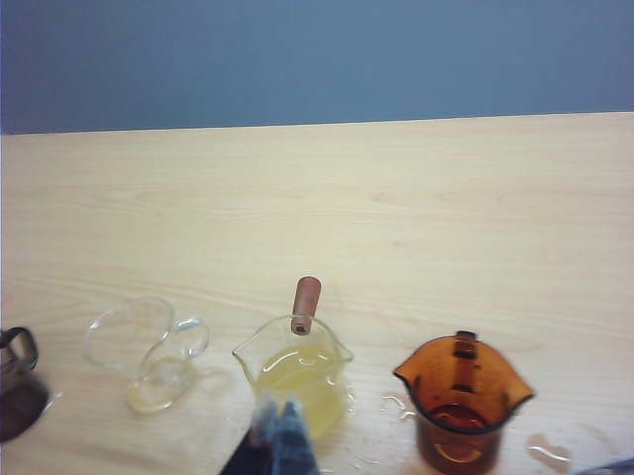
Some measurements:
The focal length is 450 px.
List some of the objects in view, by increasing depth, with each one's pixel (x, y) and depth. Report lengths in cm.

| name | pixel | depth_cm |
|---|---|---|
| amber glass pitcher | [464, 391] | 27.4 |
| clear glass cup | [334, 360] | 32.2 |
| clear glass cup | [142, 339] | 37.7 |

